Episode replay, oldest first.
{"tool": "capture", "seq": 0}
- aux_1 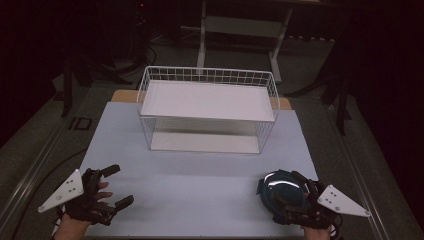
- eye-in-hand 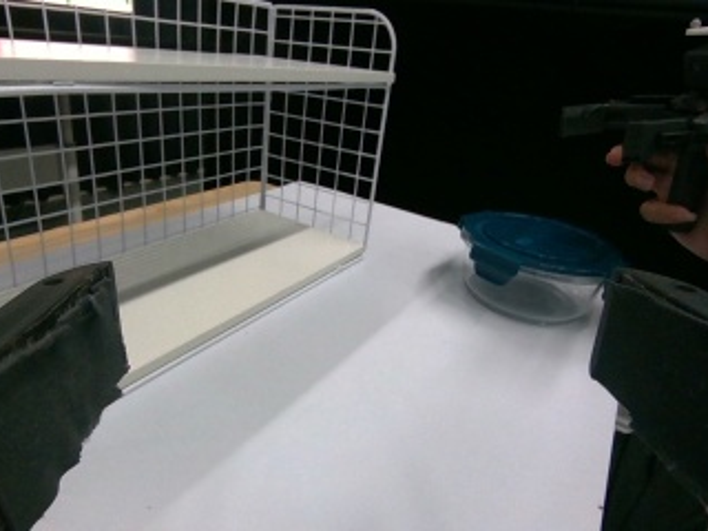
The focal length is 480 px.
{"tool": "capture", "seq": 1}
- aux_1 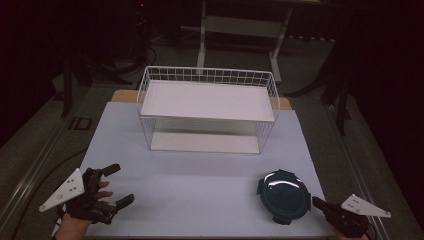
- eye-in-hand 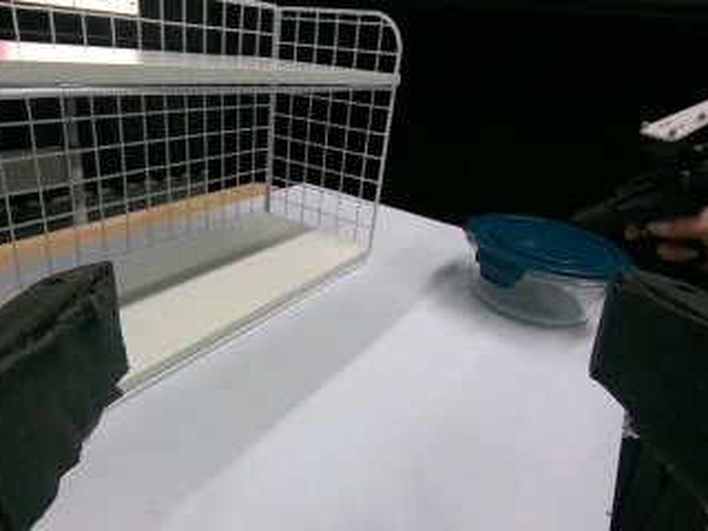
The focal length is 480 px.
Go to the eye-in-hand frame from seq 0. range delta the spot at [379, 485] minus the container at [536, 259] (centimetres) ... -17.4
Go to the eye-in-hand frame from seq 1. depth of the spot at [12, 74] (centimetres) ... 18.3
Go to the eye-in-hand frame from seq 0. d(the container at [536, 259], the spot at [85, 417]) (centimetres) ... 42.4
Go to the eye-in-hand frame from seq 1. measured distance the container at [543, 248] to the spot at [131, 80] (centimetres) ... 39.2
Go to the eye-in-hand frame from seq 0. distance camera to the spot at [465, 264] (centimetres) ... 58.0
